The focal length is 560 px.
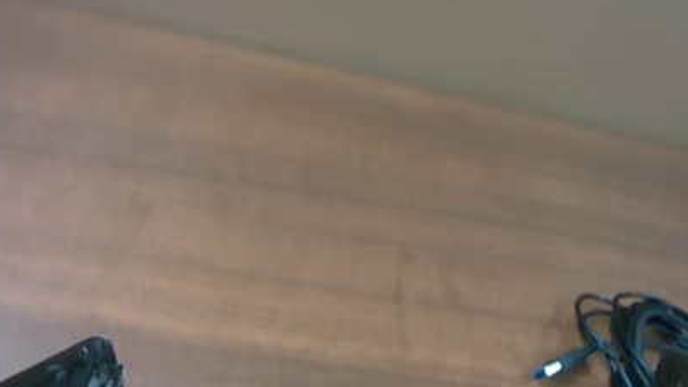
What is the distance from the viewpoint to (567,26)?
58.5 centimetres

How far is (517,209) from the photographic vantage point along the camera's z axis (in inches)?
18.00

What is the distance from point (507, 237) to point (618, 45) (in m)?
0.322

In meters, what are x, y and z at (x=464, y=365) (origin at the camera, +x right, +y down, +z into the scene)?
(0.069, 0.097, 0.311)

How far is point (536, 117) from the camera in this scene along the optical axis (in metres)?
0.628

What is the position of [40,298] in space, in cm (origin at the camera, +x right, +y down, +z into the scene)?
(-15.0, 5.2, 29.1)

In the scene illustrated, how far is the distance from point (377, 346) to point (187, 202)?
0.158 m

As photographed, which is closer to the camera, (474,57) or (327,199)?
(327,199)

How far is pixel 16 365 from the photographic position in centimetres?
26.0

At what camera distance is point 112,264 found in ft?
1.046

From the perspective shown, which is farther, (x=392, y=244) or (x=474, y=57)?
(x=474, y=57)

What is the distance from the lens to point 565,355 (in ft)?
1.061

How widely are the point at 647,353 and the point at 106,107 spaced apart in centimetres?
42.8

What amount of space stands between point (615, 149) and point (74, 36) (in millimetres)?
571

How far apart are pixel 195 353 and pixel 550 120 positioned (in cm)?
50.2

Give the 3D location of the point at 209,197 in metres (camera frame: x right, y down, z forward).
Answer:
(-0.089, 0.003, 0.384)

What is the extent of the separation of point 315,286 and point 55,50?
1.115ft

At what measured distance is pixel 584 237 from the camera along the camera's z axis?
0.446 meters

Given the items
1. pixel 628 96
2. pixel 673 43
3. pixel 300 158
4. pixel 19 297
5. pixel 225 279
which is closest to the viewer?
pixel 19 297

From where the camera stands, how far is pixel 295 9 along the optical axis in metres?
0.586

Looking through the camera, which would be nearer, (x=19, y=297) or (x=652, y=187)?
(x=19, y=297)

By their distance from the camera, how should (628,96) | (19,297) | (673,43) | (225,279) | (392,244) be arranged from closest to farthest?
1. (19,297)
2. (225,279)
3. (392,244)
4. (673,43)
5. (628,96)

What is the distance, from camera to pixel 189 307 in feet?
1.001
